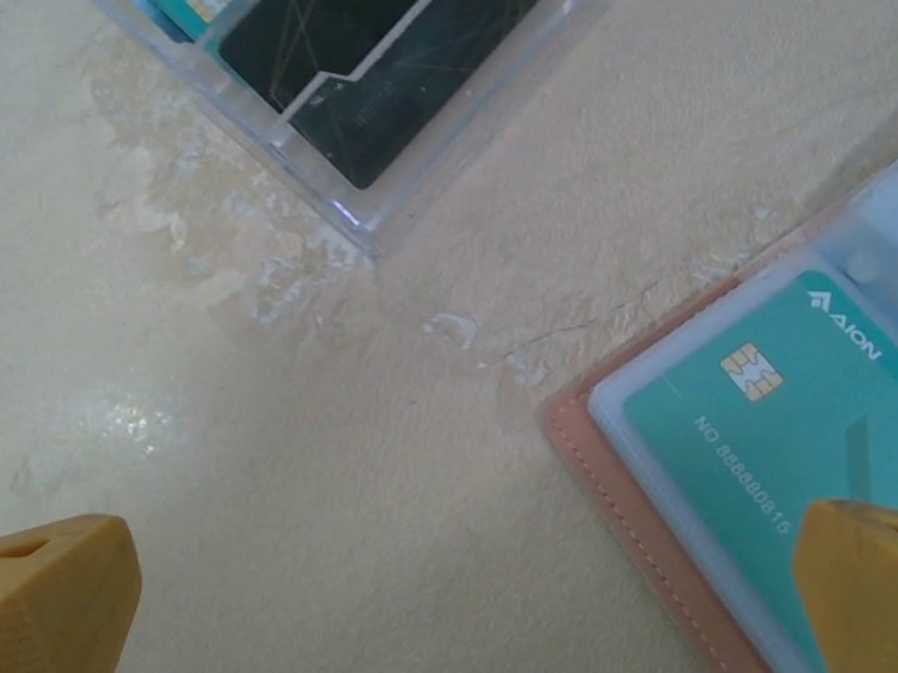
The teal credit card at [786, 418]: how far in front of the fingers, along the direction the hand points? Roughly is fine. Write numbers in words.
forty-four millimetres

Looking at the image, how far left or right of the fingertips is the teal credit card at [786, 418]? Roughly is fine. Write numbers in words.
sixty-nine millimetres to the right

